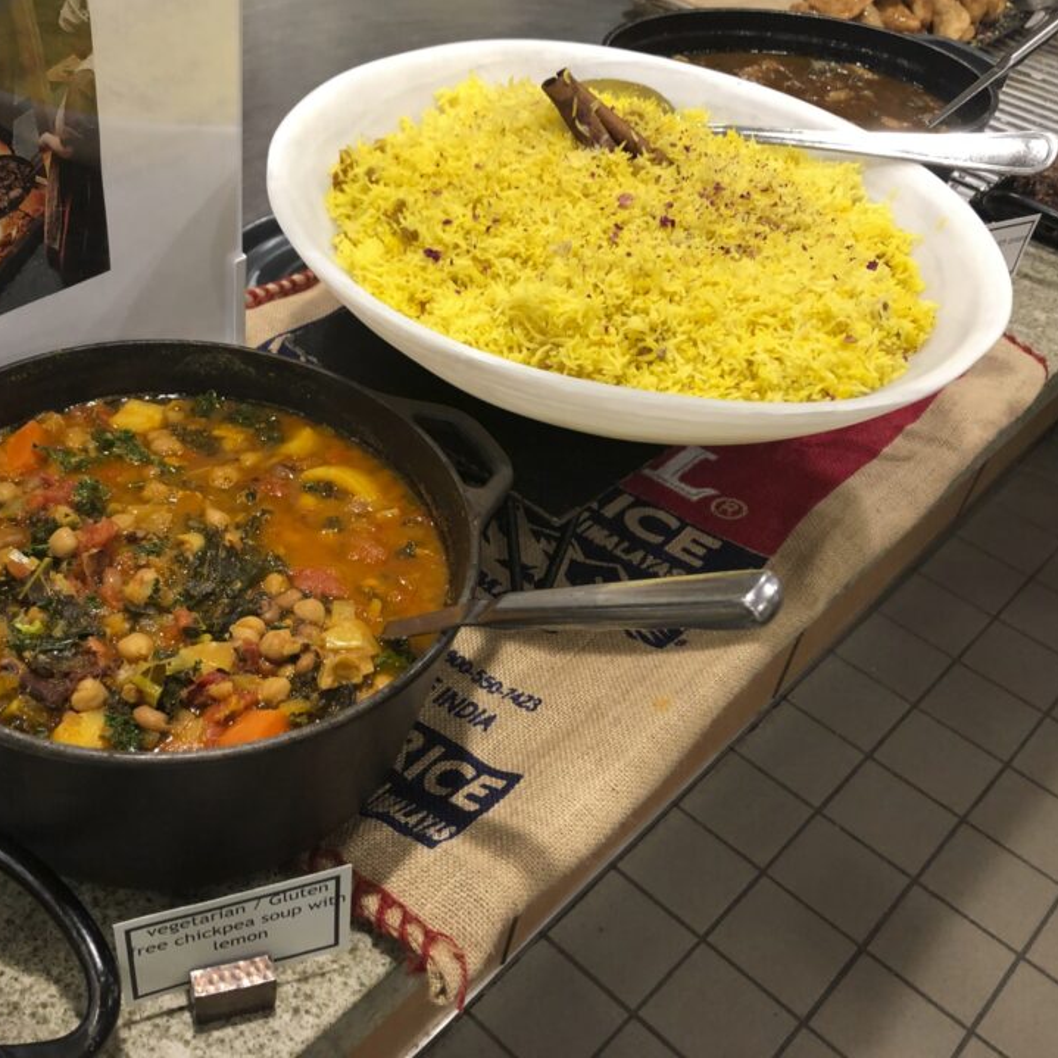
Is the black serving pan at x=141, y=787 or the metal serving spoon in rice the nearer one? the black serving pan
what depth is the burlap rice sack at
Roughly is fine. 798 mm
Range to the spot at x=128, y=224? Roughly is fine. 816 mm
